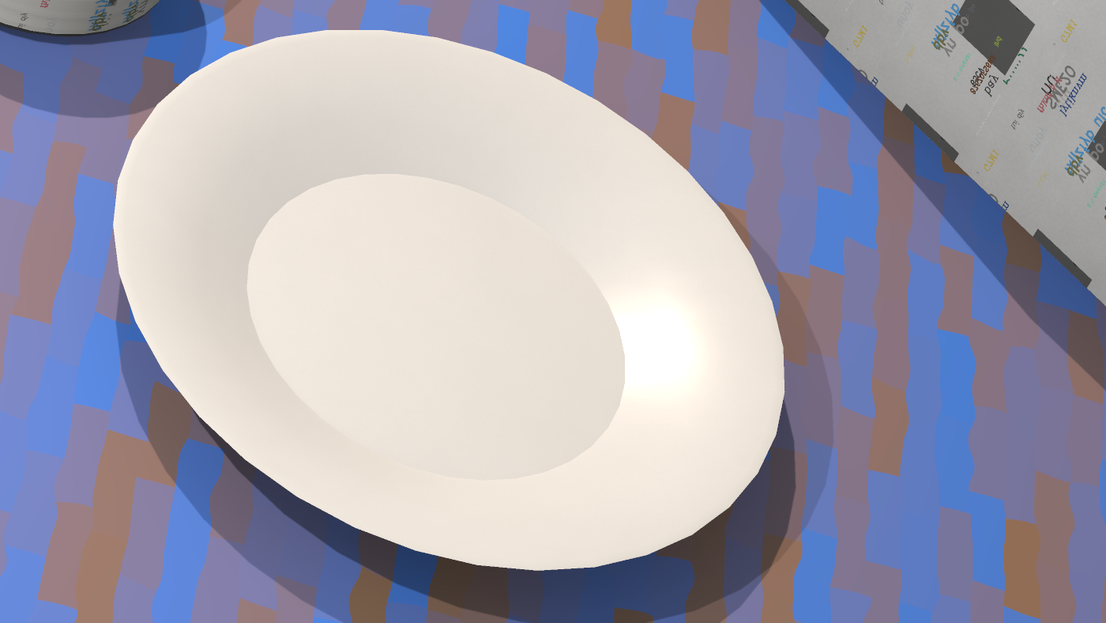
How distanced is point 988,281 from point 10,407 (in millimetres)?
317

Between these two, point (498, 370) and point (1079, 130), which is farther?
point (1079, 130)

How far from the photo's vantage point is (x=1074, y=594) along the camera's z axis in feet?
4.221

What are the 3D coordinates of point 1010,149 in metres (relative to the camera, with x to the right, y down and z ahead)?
(0.136, -0.048, 1.372)

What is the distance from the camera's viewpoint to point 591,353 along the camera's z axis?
1278 millimetres

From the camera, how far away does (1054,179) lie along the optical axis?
136.5cm

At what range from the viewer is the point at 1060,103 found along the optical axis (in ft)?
4.436

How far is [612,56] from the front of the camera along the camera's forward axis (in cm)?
136.9

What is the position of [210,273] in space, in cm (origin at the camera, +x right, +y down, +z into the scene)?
(-9.2, -1.0, 124.2)

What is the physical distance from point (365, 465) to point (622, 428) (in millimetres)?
82

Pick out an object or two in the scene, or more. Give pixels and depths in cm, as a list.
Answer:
- plate [449, 300]: 127.3 cm

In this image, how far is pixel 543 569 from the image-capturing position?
1.198m

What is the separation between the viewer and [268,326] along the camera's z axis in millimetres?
1243

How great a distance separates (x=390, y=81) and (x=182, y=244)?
98 mm

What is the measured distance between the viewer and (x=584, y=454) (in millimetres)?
1251

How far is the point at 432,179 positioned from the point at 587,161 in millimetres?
46

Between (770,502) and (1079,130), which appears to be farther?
(1079,130)
